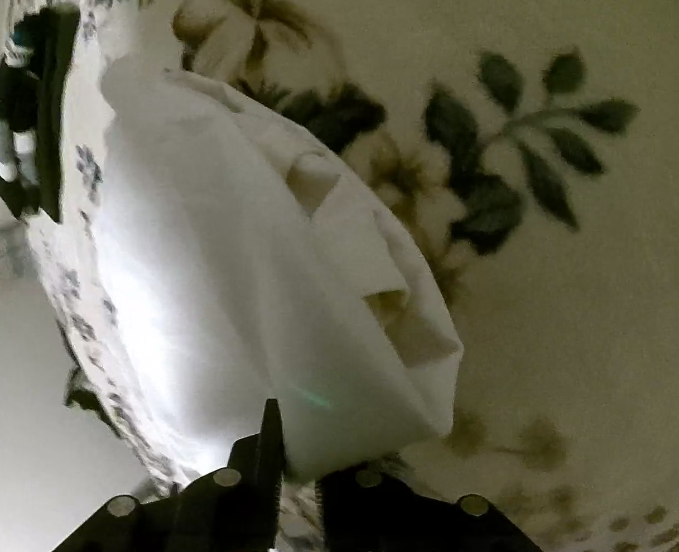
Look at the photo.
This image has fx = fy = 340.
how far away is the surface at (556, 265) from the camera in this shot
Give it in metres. 0.12 metres
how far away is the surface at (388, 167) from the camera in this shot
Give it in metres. 0.14 metres
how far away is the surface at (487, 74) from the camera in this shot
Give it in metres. 0.10 metres
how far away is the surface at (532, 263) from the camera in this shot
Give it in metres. 0.12 metres
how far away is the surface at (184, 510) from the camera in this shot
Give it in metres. 0.06 metres
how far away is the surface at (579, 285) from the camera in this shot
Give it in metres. 0.11 metres
